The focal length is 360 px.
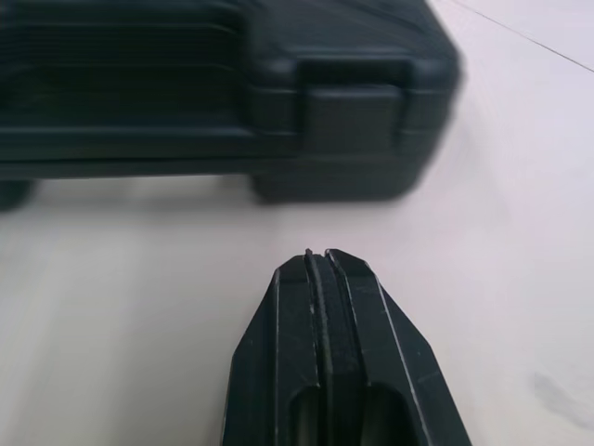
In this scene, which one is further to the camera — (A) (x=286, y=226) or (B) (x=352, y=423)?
(A) (x=286, y=226)

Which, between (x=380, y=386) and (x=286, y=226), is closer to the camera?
(x=380, y=386)

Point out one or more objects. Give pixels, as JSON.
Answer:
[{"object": "latch", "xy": [353, 116]}]

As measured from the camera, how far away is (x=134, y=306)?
100 millimetres

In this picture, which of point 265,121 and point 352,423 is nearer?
point 352,423

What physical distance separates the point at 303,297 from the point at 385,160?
58 mm

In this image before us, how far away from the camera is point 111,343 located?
0.095 m

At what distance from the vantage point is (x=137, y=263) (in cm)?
10.6

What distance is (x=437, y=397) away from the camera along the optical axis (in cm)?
5.5

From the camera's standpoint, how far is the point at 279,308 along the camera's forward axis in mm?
65

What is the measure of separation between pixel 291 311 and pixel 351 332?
11mm

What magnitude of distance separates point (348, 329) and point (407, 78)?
0.207 ft

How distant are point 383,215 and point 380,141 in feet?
0.084

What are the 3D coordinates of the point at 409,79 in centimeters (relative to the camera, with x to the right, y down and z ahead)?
(2.7, -3.6, 8.9)

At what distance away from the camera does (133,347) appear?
9.4 centimetres

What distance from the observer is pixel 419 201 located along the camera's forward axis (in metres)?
0.121

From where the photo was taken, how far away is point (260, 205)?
116mm

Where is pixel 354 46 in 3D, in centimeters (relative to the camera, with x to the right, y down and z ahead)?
(1.3, -4.3, 8.7)
